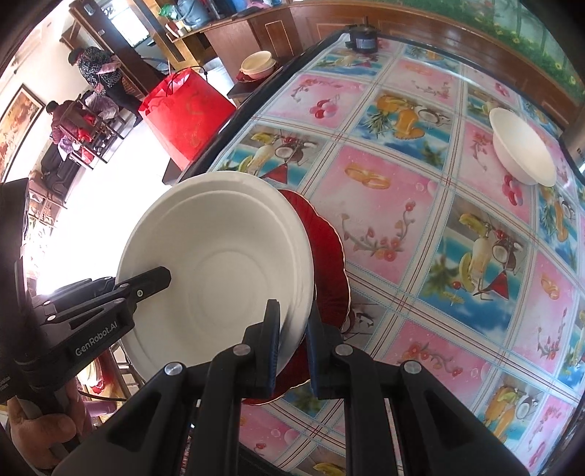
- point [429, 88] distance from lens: 24.9 cm
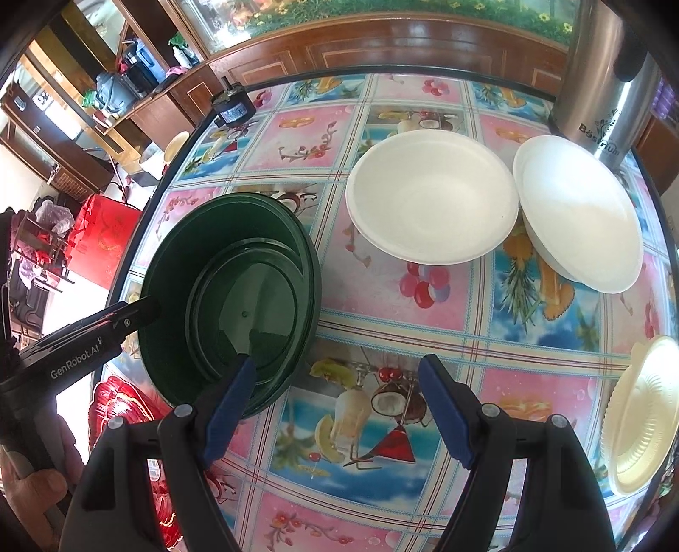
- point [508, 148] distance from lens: 21.7 cm
